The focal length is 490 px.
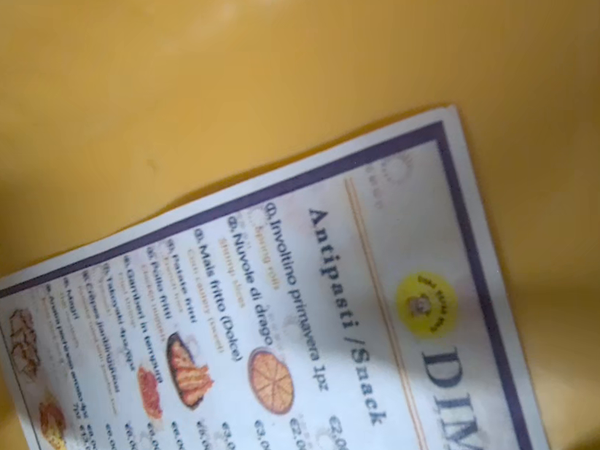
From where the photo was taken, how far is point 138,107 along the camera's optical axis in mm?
133

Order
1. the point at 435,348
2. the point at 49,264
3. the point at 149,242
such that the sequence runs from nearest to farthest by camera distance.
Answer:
the point at 435,348
the point at 149,242
the point at 49,264

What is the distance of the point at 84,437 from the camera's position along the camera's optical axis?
174mm

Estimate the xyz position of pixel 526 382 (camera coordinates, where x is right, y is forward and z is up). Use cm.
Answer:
(4.4, 9.1, -2.9)

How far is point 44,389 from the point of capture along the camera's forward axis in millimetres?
182

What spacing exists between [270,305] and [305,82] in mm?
50

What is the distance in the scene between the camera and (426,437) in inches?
4.09

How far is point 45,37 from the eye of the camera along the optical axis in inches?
4.84

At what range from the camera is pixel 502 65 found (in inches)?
3.31

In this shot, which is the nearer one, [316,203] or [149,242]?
[316,203]

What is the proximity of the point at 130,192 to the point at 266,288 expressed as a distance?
5.0 centimetres

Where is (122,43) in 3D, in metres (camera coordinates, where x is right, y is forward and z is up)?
(-0.041, 0.122, 0.040)

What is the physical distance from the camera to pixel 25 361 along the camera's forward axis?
0.603 ft

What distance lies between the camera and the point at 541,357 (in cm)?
8.9

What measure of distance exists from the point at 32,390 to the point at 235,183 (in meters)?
0.12

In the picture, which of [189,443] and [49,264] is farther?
[49,264]

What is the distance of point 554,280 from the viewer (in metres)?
0.09

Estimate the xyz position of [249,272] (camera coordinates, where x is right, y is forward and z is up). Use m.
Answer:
(-0.011, 0.122, -0.011)

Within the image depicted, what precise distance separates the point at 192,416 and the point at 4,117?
3.80 inches

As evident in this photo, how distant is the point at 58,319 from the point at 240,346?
0.248 feet

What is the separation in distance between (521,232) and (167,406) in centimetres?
11.1

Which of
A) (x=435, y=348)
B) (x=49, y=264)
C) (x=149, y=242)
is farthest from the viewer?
(x=49, y=264)

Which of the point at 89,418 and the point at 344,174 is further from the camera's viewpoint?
the point at 89,418
